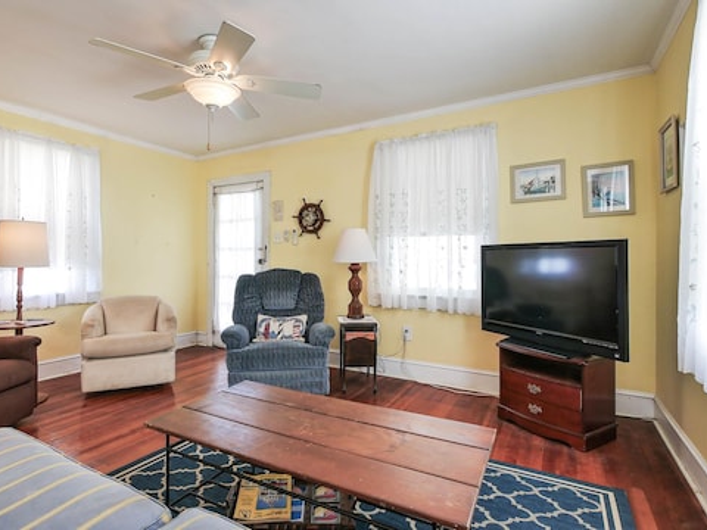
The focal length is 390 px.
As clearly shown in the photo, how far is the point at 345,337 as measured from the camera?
337 cm

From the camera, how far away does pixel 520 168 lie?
3288 mm

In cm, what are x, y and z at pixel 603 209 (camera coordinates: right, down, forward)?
(180, -40, 302)

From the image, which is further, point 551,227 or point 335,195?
point 335,195

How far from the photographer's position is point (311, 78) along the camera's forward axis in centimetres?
290

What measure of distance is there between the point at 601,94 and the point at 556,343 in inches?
73.2

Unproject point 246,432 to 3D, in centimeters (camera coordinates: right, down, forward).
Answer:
(-44, 68, 157)

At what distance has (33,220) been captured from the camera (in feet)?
11.1

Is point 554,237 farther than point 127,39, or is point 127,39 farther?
point 554,237

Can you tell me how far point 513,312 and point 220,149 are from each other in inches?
147

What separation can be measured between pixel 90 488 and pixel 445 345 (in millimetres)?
2950

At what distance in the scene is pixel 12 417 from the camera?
2.40 meters

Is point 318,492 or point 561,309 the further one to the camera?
point 561,309

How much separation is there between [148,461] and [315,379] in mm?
1296

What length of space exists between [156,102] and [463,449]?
134 inches

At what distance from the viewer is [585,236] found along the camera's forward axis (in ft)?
10.1

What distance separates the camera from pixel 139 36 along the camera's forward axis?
2.26 meters

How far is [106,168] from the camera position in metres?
4.01

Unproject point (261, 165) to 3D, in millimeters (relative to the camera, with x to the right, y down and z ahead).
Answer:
(-1095, -1167, 4557)

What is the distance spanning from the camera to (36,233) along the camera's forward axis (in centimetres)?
296

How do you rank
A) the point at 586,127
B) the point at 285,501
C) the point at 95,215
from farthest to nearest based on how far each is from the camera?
the point at 95,215 → the point at 586,127 → the point at 285,501

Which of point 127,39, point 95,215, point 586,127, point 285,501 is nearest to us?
point 285,501

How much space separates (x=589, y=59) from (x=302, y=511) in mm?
3182
